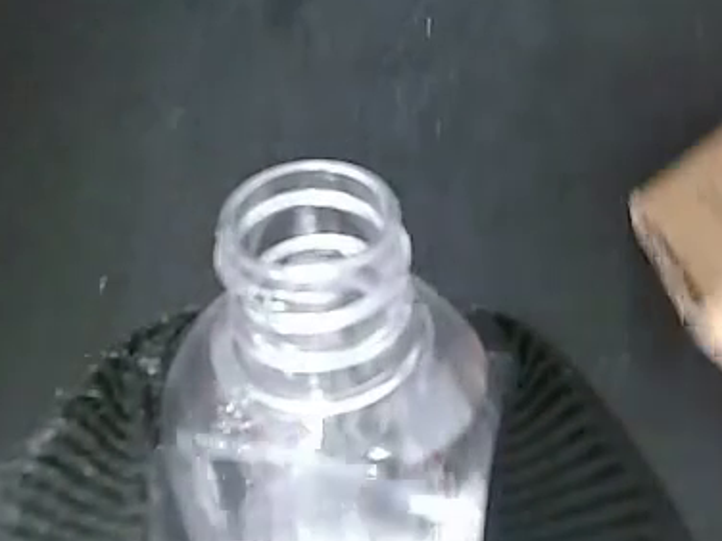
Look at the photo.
the spot at pixel (613,329) vs the spot at pixel (584,411), which is further away
the spot at pixel (613,329)
the spot at pixel (559,517) vs the spot at pixel (16,102), which is further away
the spot at pixel (16,102)
Can you tell how far the spot at pixel (552,233) is from the camera (centimetres)?
approximately 19.7 cm
What's the spatial distance between the spot at pixel (523,158) and the spot at pixel (584,411) (centimetres)?
approximately 9.0 cm
Along the viewing direction, how far away is the spot at pixel (189,29) (centimetres)?
approximately 17.8 cm
How much distance separates the camera from the spot at pixel (523,158) (centimetres)?
approximately 18.9 cm
What is the distance between the spot at pixel (189,29) and the spot at pixel (552,233), measured point to point (centimetres)?
approximately 9.1 cm
